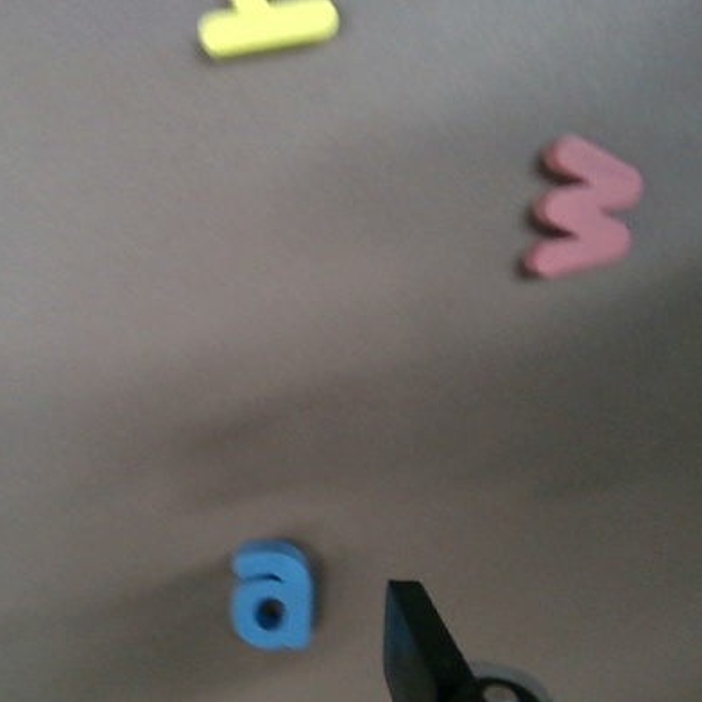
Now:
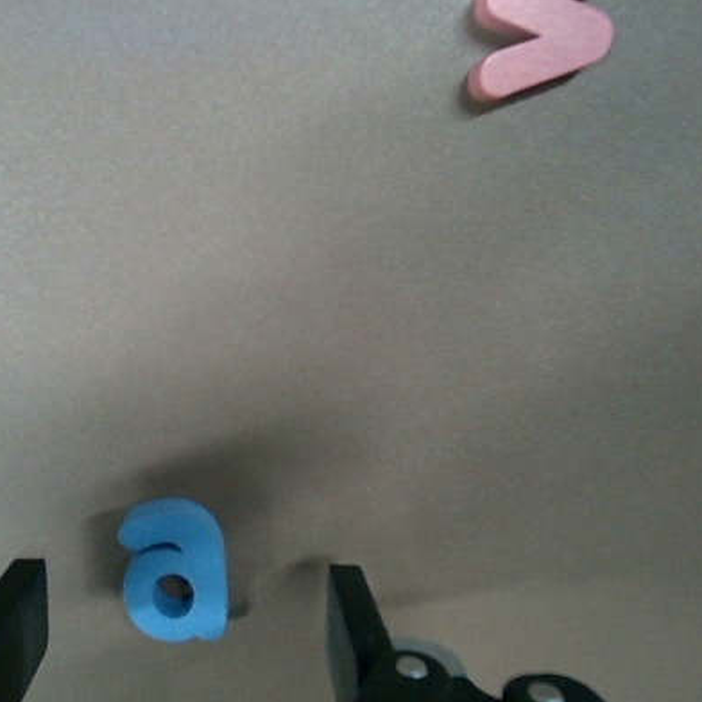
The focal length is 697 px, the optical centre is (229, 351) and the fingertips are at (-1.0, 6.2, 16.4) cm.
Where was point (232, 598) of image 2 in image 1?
[315, 614]
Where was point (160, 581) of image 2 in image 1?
[261, 602]
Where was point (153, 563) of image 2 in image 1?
[258, 588]
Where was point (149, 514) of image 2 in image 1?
[257, 552]
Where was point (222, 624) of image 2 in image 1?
[307, 636]
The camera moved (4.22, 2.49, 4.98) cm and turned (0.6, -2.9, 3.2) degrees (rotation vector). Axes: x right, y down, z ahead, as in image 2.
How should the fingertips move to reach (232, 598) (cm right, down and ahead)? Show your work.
In image 1: (315, 614)
Lens distortion: small
Corrected for the turn = (315, 614) rotated by (-0.6, 2.9, -3.2) degrees = (366, 618)
Shift in x = 366 - 232 = 134 px
Pixels from centre = 366 - 229 = 137 px
Depth = (focal length * move right - pixels from centre * move ahead) / shift = (697 * 4.22 - 137 * 4.98) / 134 = (2941.34 - 682.26) / 134 = 2259.08 / 134 = 16.9 cm
Right of the camera = (x - centre x) * depth / focal length = (232 - 229) * 16.9 / 697 = 0.1 cm
Down from the camera = (y - centre y) * depth / focal length = (598 - 351) * 16.9 / 697 = 6.0 cm
Offset = (right, down, depth) - fingertips = (0.1, 6.0, 16.9) - (-1.0, 6.2, 16.4) = (1.1, -0.2, 0.5) cm
Between the fingers? yes
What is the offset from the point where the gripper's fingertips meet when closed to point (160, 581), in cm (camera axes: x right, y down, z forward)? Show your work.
In image 1: (261, 602)
Lens distortion: small
Corrected for the turn = (261, 602) rotated by (-0.6, 2.9, -3.2) degrees = (311, 608)
Shift in x = 311 - 160 = 151 px
Pixels from centre = 311 - 229 = 82 px
Depth = (focal length * move right - pixels from centre * move ahead) / shift = (697 * 4.22 - 82 * 4.98) / 151 = (2941.34 - 408.36) / 151 = 2532.98 / 151 = 16.8 cm
Right of the camera = (x - centre x) * depth / focal length = (160 - 229) * 16.8 / 697 = -1.7 cm
Down from the camera = (y - centre y) * depth / focal length = (581 - 351) * 16.8 / 697 = 5.5 cm
Offset = (right, down, depth) - fingertips = (-1.7, 5.5, 16.8) - (-1.0, 6.2, 16.4) = (-0.7, -0.7, 0.4) cm
Between the fingers? yes
